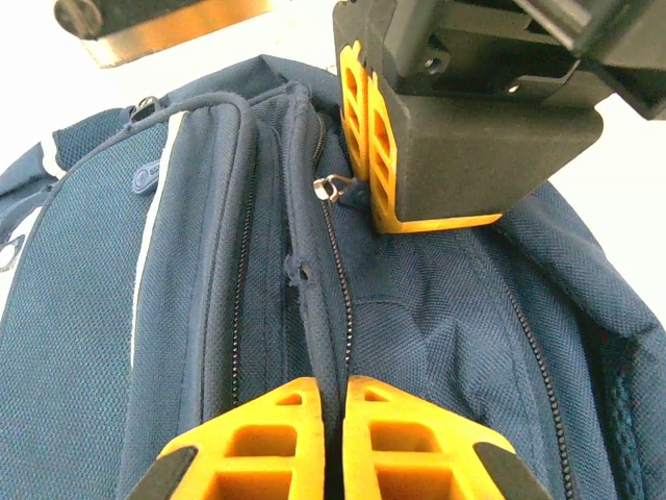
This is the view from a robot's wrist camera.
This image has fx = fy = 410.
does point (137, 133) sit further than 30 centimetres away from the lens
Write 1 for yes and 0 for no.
0
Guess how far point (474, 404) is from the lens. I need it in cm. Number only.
9.9
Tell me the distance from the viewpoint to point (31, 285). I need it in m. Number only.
0.181
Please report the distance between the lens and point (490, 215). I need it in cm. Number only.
12.0
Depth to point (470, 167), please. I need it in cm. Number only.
9.6
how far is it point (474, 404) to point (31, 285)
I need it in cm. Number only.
19.0
